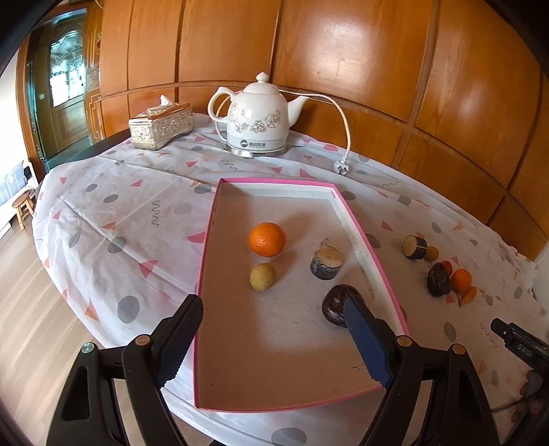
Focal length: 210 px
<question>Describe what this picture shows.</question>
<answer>Black gripper fingers reach over a table with a patterned cloth, where a pink-rimmed tray holds a few round items, with a kettle, a tissue box and more small items around it.</answer>
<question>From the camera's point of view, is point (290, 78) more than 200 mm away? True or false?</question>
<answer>True</answer>
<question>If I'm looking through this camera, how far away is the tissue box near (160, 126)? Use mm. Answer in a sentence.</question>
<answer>I'd estimate 441 mm.</answer>
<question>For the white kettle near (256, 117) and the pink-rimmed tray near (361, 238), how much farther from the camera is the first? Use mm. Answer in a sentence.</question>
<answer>My estimate is 138 mm.</answer>
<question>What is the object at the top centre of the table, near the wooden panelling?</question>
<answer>It is a white electric kettle with a floral pattern.</answer>
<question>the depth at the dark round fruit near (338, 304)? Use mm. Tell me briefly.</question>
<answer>Around 183 mm.</answer>
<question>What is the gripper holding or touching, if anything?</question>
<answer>Nothing; it's empty.</answer>
